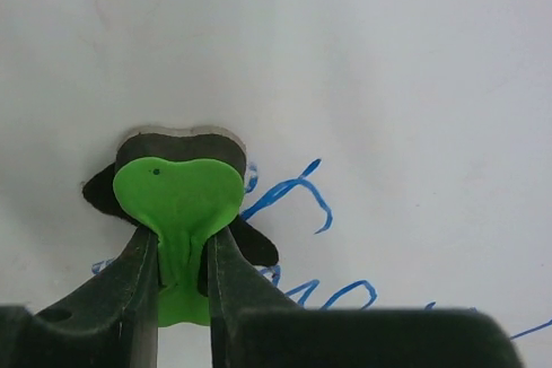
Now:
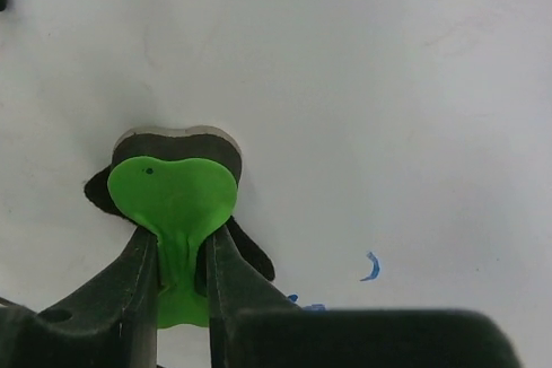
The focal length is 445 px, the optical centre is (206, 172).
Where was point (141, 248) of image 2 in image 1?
on the gripper
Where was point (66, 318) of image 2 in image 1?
on the gripper
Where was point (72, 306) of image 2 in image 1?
on the gripper
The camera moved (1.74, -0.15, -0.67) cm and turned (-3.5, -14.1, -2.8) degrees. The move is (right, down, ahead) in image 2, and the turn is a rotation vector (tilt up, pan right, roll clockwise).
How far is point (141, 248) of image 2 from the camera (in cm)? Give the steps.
Same point in image 1: it moves with the camera, so can't triangulate
Depth ~ 11.7 cm
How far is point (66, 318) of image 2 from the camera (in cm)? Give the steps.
Same point in image 1: it moves with the camera, so can't triangulate
Depth ~ 7.3 cm
